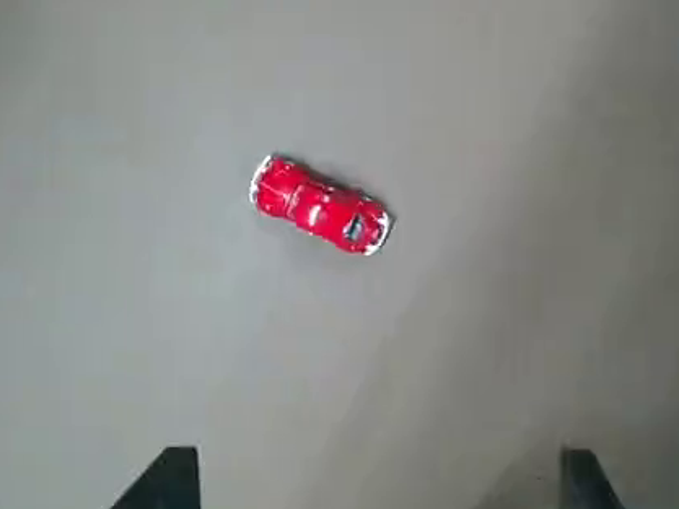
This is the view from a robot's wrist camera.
Q1. How far back from the lens is the red car located at (336, 213) (centimetres)?
A1. I'd say 50.0 cm.

Q2. Relative to the gripper, is the red car located at (336, 213) on the left? Yes or no?
A2. yes

